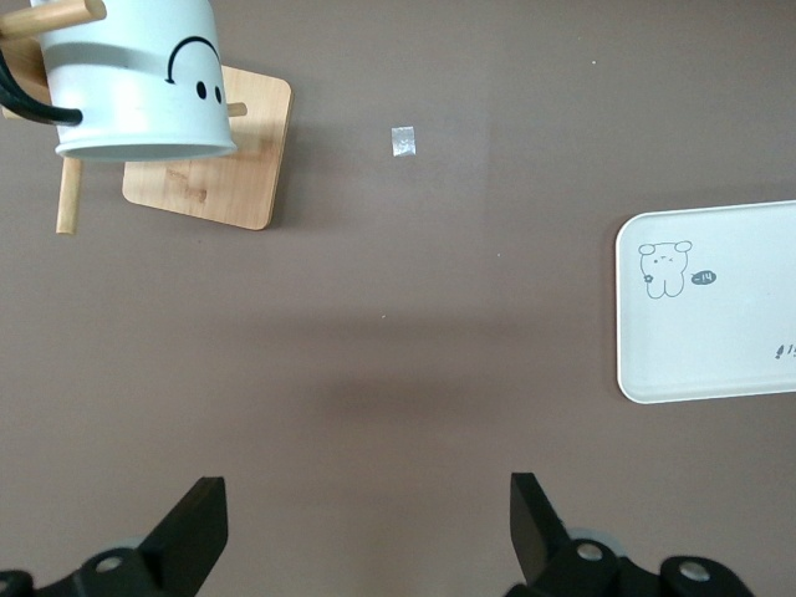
> In a right-to-left scan of the image, is the white mug met before or after the midpoint?
(1) before
(2) after
(2) after
> From the camera's perspective, should a hand pushing the wooden peg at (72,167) sideways away from the gripper start on its right or left side?
(1) left
(2) right
(2) right
> Suppose the white mug is slid to the left in the camera's view while the gripper stays still. Relative to the gripper, is the white mug moving toward it or away from it?
(1) away from it
(2) toward it
(1) away from it
> Suppose you trimmed away the right half of the picture. Would most of the wooden peg remain?
(1) yes
(2) no
(1) yes
> If the robot must leave behind whichever item appears nearer the top of the photo, which of the wooden peg or the white mug does it take?
(1) the wooden peg
(2) the white mug
(1) the wooden peg
